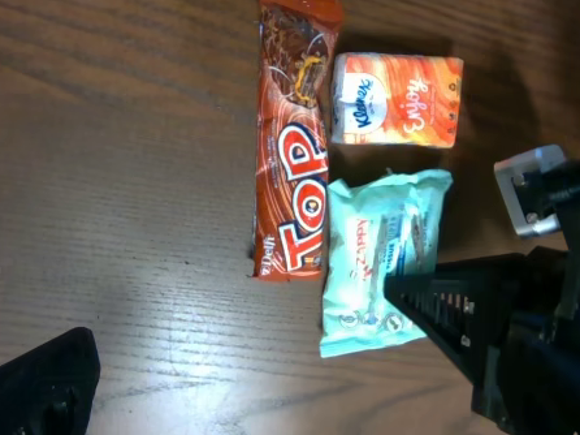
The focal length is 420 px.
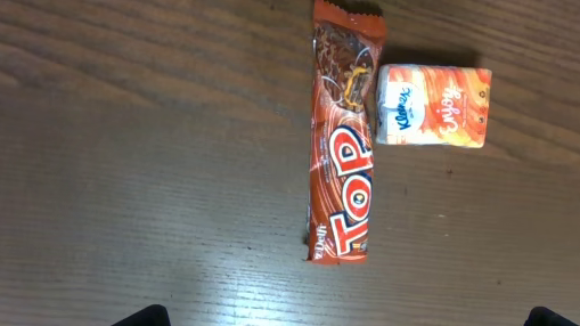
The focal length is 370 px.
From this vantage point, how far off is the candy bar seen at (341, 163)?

0.249 metres

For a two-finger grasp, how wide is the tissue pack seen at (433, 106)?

0.050 metres

